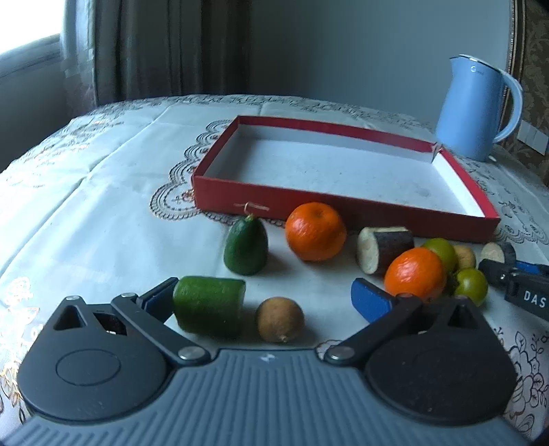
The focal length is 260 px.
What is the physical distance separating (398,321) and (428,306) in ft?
0.08

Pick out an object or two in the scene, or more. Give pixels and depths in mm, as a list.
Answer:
- white floor (191, 247): 191 mm
- round orange tangerine (316, 231): 171 mm
- cloth-covered bench (86, 213): 212 mm
- small brown kiwi-like fruit (280, 320): 126 mm
- dark green avocado-shaped fruit (246, 247): 164 mm
- pale-ended dark eggplant chunk (384, 249): 159 mm

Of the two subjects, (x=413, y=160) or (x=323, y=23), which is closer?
(x=413, y=160)

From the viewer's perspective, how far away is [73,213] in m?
0.21

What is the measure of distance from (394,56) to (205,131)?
1.06 m

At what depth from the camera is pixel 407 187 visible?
28.2 cm

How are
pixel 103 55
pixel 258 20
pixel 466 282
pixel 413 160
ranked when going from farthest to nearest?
pixel 258 20 > pixel 103 55 > pixel 413 160 > pixel 466 282

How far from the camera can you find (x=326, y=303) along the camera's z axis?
157 mm

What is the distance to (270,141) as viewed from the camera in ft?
1.15

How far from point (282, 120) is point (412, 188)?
20.1cm

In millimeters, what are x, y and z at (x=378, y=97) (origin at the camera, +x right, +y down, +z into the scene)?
(533, -583, 1057)

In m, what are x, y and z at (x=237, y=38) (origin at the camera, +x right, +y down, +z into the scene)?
(-0.156, -0.925, 1.073)

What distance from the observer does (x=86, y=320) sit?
6.8 centimetres

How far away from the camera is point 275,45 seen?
1071 mm

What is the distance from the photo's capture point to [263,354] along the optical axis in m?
0.06

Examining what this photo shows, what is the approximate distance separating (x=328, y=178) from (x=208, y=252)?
0.529 ft

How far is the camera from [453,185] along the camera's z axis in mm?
285

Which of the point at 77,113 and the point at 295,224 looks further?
the point at 77,113
